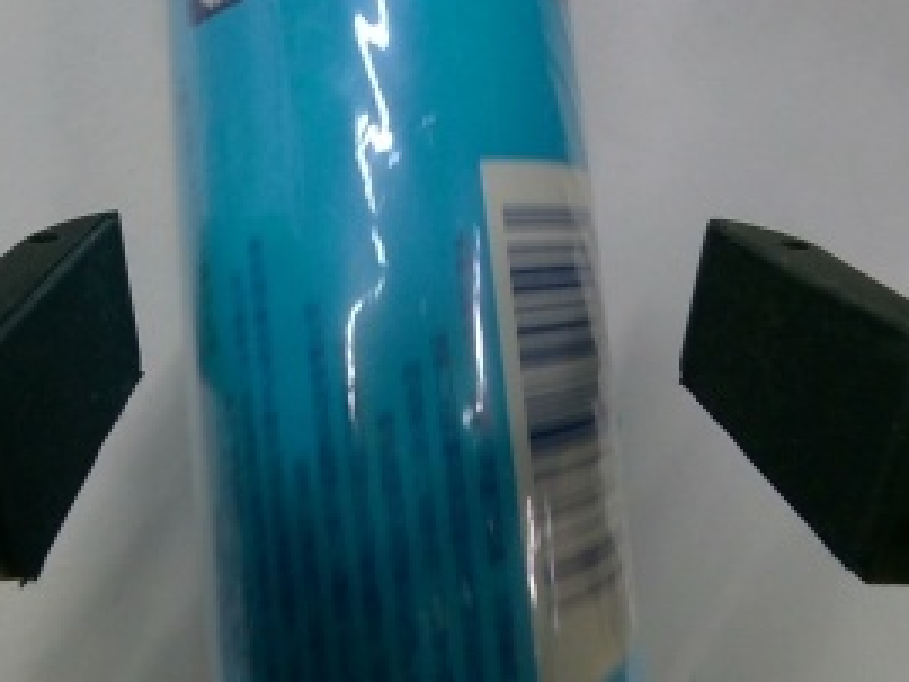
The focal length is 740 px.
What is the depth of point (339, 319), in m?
0.081
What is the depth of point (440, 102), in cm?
8.3
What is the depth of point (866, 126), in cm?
14.6
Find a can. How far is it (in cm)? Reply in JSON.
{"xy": [373, 207], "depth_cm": 8.1}
